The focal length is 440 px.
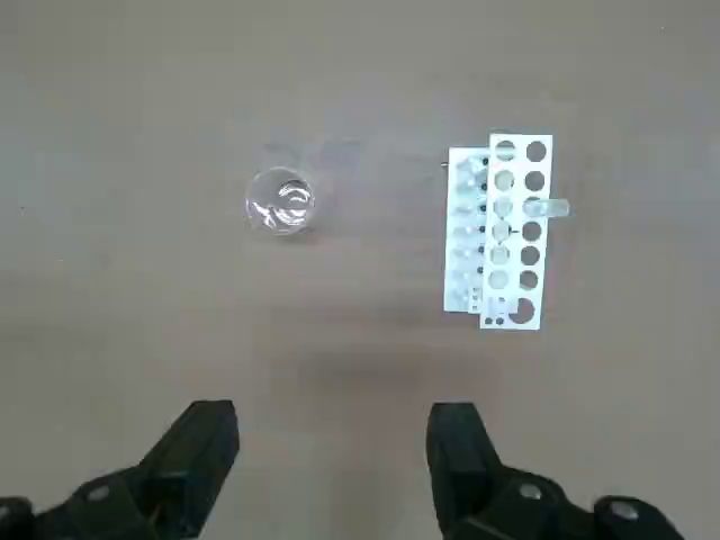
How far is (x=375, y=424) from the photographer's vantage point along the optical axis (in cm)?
62.2

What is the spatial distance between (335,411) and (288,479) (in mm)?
128

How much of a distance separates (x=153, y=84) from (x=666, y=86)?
66.8 centimetres

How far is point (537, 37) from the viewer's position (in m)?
0.55

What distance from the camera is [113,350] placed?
2.007 feet

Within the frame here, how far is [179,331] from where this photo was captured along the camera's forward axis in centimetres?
60.7

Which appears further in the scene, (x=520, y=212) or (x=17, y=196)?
(x=17, y=196)

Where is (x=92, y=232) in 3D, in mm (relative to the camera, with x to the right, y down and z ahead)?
(-370, -58, 591)

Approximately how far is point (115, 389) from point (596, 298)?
690 mm

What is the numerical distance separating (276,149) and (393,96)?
16.8cm

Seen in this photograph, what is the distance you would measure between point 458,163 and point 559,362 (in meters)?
0.31

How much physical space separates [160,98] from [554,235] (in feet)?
1.82

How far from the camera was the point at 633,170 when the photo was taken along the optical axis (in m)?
0.57

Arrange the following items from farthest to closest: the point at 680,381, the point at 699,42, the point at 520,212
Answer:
1. the point at 680,381
2. the point at 699,42
3. the point at 520,212

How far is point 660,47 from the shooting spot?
1.814ft

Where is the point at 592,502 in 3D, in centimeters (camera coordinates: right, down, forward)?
(33.6, 33.5, 63.3)

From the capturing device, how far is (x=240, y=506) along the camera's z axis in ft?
2.10

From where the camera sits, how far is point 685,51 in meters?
0.55

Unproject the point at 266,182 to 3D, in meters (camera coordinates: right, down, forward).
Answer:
(-0.124, -0.117, 0.552)

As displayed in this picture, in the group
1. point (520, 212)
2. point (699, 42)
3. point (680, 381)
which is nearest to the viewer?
point (520, 212)

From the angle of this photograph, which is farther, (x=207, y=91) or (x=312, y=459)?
(x=312, y=459)

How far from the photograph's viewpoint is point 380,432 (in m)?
0.62

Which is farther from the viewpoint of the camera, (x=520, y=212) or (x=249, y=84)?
(x=249, y=84)
